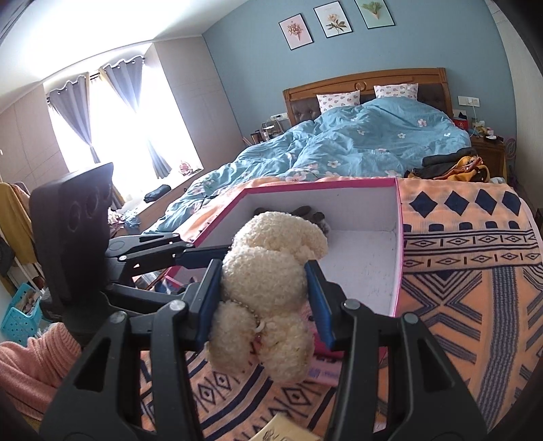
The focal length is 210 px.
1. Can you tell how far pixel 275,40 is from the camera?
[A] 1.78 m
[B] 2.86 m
A
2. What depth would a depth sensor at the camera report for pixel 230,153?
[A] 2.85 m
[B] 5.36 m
A
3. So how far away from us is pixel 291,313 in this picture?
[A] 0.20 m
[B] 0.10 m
B
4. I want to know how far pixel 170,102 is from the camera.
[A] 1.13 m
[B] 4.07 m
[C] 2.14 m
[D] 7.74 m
C
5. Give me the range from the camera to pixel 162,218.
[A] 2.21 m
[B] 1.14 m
B
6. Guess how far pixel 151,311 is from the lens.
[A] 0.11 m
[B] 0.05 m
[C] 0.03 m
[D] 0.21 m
A
